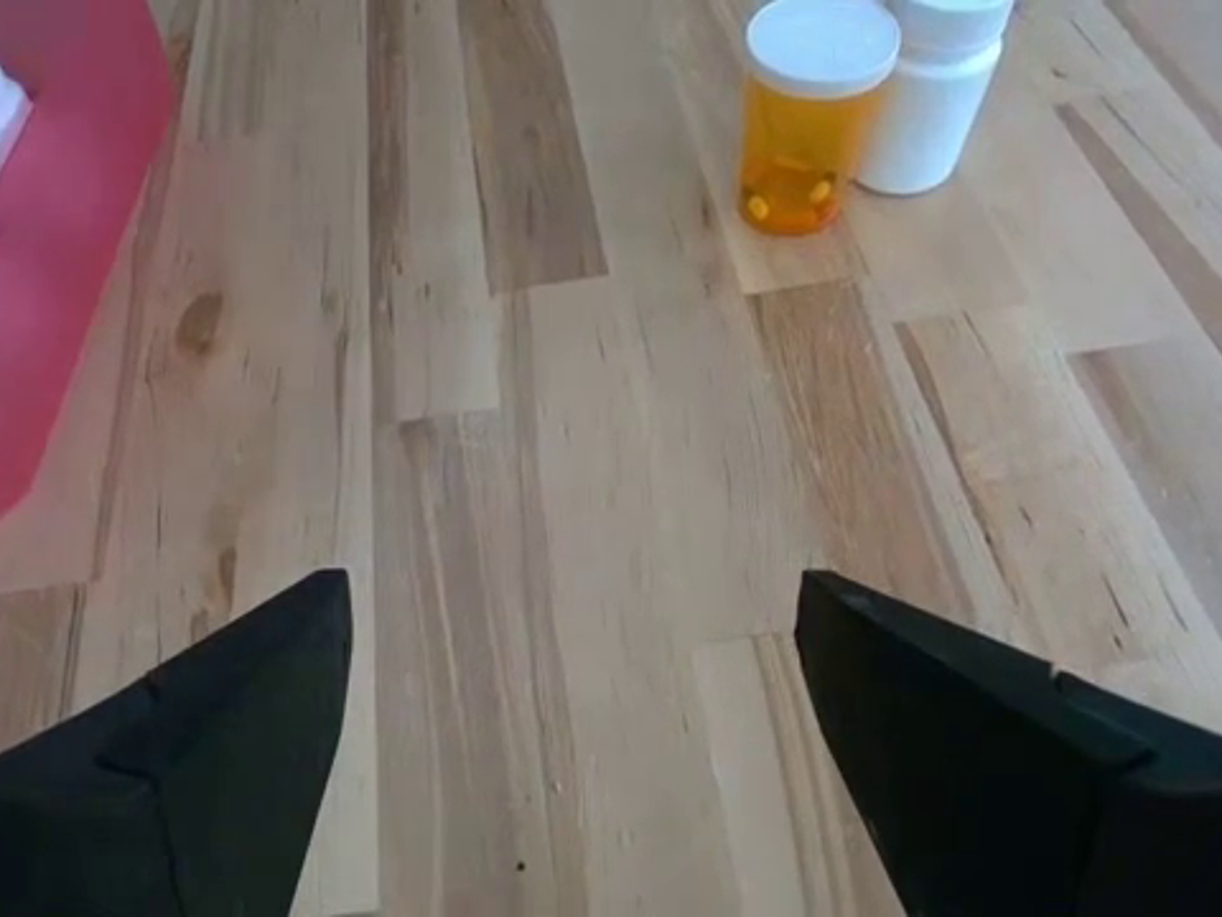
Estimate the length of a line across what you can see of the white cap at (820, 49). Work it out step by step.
Actual span ≈ 4.3 cm
Edges: (749, 49), (897, 49)
Span in pixels = 897 − 749 = 148 px
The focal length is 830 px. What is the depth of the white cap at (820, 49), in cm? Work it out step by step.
Distance = focal length × actual span ÷ span in pixels = 830 × 4.3 ÷ 148 = 24.1 cm
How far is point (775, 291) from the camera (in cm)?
28.5
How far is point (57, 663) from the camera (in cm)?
24.8
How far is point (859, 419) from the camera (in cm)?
25.6
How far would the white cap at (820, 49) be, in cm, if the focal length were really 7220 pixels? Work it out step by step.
Distance = focal length × actual span ÷ span in pixels = 7220 × 4.3 ÷ 148 = 209.8 cm
